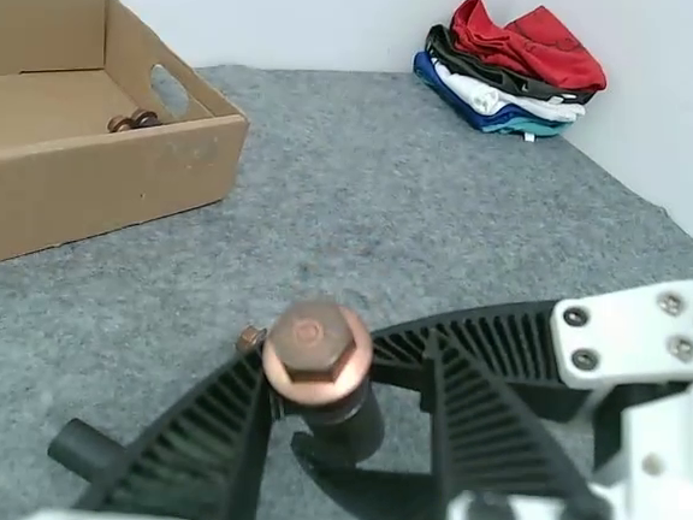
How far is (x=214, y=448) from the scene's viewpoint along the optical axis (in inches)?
3.32

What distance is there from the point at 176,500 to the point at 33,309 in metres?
0.240

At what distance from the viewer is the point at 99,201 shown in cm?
30.3

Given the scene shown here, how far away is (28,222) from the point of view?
27.9 centimetres

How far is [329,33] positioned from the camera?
0.603 metres

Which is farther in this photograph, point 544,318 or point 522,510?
point 544,318

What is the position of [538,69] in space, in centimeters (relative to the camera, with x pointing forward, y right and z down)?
(64.9, 22.6, -22.5)

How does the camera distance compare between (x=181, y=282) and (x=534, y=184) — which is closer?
(x=181, y=282)

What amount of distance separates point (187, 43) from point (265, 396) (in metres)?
0.489

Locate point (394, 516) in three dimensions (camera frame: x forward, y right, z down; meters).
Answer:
(0.117, 0.010, 0.055)

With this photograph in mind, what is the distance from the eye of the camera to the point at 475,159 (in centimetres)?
58.1

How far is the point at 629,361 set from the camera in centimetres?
11.8

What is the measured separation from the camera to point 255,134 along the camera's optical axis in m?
0.465

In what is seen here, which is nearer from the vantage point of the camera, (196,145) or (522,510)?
(522,510)

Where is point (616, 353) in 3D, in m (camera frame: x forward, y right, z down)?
(0.120, 0.059, 0.020)

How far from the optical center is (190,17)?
0.500 m

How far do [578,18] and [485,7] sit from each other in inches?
4.49

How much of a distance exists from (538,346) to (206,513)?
88mm

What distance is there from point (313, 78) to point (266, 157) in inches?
7.31

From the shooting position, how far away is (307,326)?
10.4 cm

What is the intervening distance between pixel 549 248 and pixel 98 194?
0.376 metres

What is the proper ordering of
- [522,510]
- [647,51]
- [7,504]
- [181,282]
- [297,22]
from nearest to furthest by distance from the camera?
[522,510] → [7,504] → [181,282] → [297,22] → [647,51]

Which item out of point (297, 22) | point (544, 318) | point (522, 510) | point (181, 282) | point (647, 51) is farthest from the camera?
point (647, 51)
